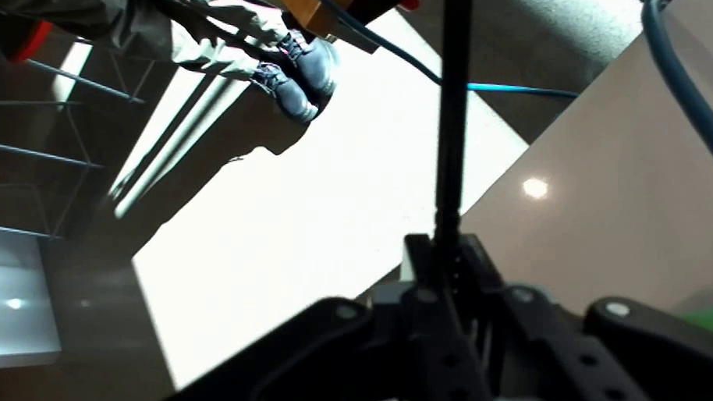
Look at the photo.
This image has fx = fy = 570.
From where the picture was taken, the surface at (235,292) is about 197.8 centimetres away.
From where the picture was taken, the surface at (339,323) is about 11.5 centimetres away.
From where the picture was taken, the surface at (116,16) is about 141.4 centimetres away.
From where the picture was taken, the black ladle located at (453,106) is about 14.4 centimetres away.
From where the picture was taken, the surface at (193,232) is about 221.6 centimetres away.
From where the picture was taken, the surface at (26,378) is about 321.9 centimetres away.
